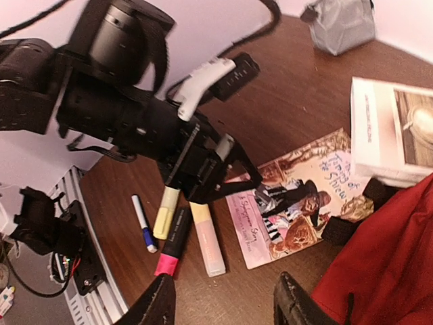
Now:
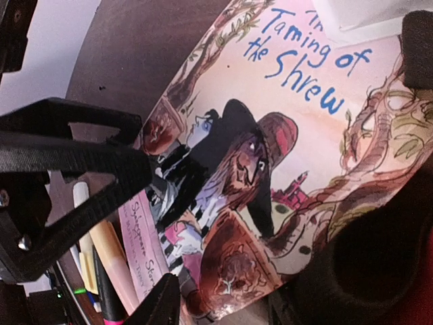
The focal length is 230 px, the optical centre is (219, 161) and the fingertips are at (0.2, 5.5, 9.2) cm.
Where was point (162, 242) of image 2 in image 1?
[265, 221]
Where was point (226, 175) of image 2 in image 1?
[303, 204]
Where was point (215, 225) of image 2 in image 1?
[296, 219]
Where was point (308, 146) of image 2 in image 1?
[333, 205]
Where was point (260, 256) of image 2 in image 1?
[311, 231]
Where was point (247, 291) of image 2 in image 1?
[305, 242]
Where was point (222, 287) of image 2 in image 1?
[295, 240]
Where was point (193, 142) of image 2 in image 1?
[288, 188]
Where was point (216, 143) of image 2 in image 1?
[300, 192]
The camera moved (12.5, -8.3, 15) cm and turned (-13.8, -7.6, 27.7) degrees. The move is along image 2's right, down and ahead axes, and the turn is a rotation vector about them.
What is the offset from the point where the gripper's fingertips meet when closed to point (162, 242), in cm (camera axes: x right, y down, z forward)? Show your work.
In image 1: (265, 221)
Lens distortion: small
Corrected for the turn = (265, 221) rotated by (13.8, 7.6, -27.7) degrees = (306, 132)
Shift in x = 306 − 162 = 144 px
Pixels from centre = 306 − 219 = 87 px
Depth = (focal length × move right − pixels from centre × move ahead) / shift = (230 × 12.5 − 87 × 15) / 144 = (2875 − 1305) / 144 = 1570 / 144 = 10.9 cm
Right of the camera ≈ -2.9 cm
Down from the camera ≈ 4.1 cm
Offset = (right, down, depth) − fingertips = (-2.9, 4.1, 10.9) − (0.2, 5.5, 9.2) = (-3.1, -1.4, 1.7) cm
Between the fingers? no
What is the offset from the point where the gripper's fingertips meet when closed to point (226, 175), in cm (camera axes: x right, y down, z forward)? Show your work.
In image 1: (303, 204)
Lens distortion: too large to triangulate
Depth by eye ≈ 9.8 cm
Right of the camera = (x − centre x) × depth / focal length = (226 − 219) × 9.8 / 230 = 0.3 cm
Down from the camera = (y − centre y) × depth / focal length = (175 − 161) × 9.8 / 230 = 0.6 cm
Offset = (right, down, depth) − fingertips = (0.3, 0.6, 9.8) − (0.2, 5.5, 9.2) = (0.1, -4.9, 0.6) cm
Between the fingers? no
